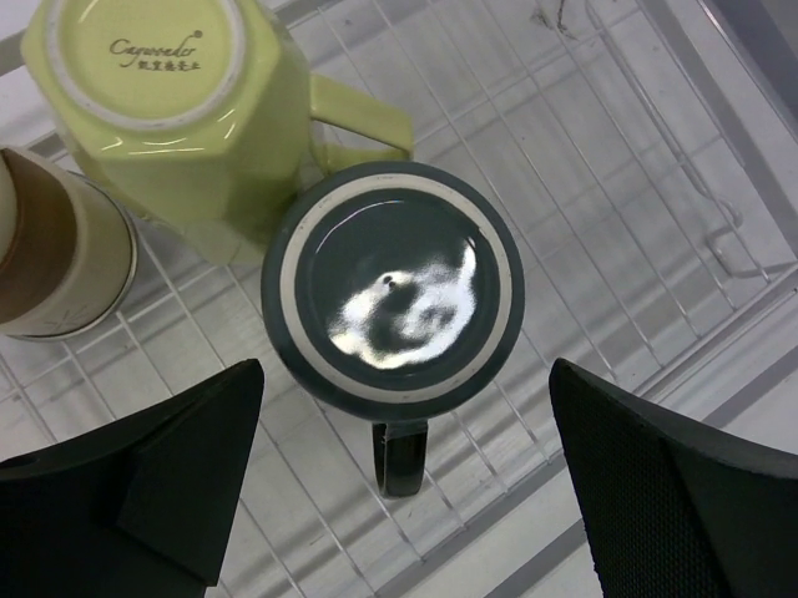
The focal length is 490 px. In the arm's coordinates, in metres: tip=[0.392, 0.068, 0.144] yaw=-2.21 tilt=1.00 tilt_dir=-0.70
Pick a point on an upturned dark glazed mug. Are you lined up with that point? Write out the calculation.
Upturned dark glazed mug: pixel (393, 280)
Where the gripper would land if it went straight down: (404, 365)
Error right in the picture ≈ -0.004 m
Error up in the picture ≈ 0.026 m
Picture right, in the arm's axes = (cos(yaw), sin(yaw)) = (cos(-2.21), sin(-2.21)) = (-0.597, -0.803)
Picture up, in the arm's axes = (-sin(yaw), cos(yaw)) = (0.803, -0.597)
Move = error right × picture right + error up × picture up = -0.004 × (-0.597, -0.803) + 0.026 × (0.803, -0.597) = (0.023, -0.012) m
Goal = tip + move = (0.392, 0.068) + (0.023, -0.012) = (0.415, 0.056) m
Distance to move = √(0.023² + (-0.012)²) = 0.026 m
Lined up (within 0.02 m)? 0.026 ≥ 0.02, so no
